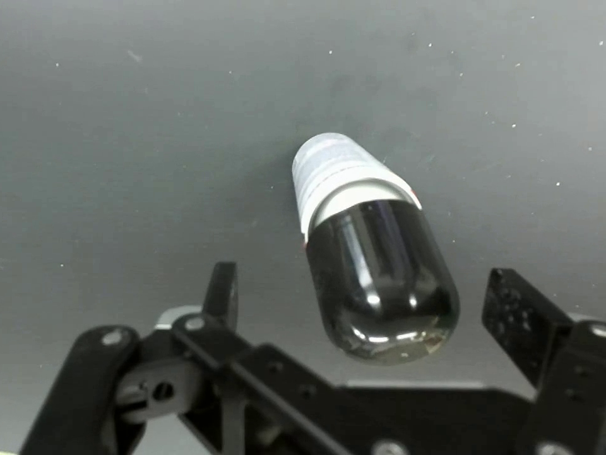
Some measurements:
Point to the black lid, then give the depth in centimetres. (384, 287), 16.4 cm
